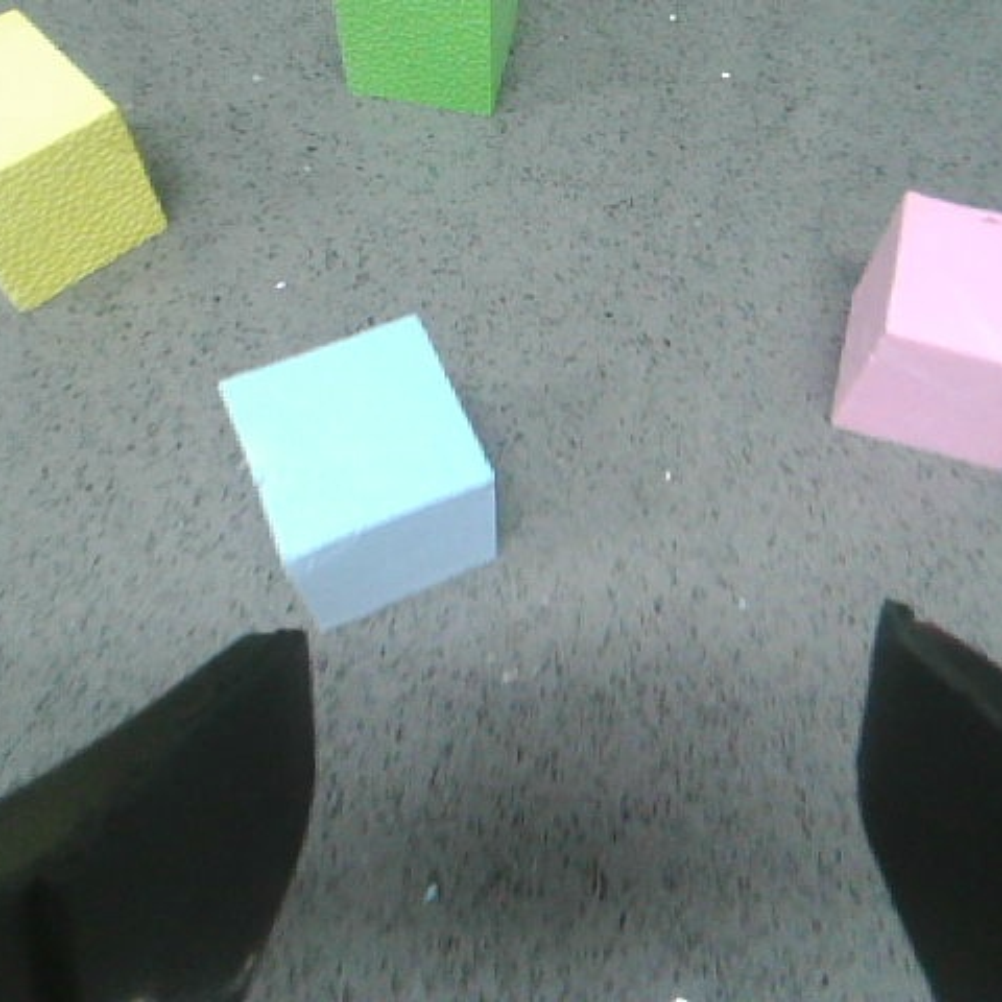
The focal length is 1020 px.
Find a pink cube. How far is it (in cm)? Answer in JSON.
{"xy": [965, 355], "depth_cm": 31.5}
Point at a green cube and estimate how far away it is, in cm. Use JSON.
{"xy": [435, 53], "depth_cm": 40.3}
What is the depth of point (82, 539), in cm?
32.8
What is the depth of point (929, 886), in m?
0.10
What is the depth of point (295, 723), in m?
0.11
